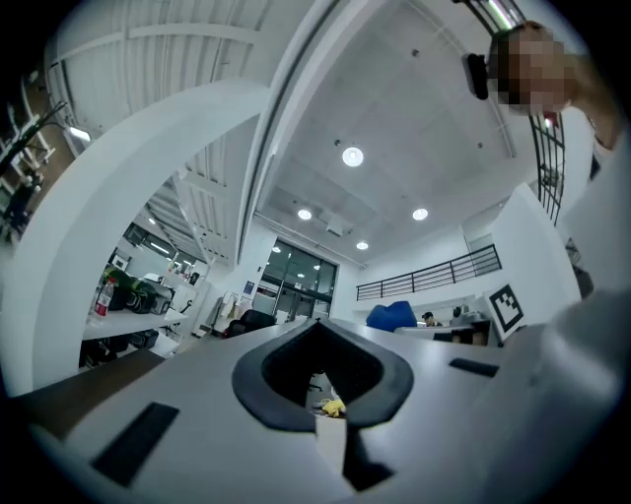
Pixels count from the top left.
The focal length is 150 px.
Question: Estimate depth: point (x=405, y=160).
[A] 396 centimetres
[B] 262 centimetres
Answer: A

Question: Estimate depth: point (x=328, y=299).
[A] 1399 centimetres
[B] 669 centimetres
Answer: B

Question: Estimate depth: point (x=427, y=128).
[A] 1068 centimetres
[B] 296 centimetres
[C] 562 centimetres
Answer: B

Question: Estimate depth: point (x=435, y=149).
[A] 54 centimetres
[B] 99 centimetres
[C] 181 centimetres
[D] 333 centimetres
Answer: D

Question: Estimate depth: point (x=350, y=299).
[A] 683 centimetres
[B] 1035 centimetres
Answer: A

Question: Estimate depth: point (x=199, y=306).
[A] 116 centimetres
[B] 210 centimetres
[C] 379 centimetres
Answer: C

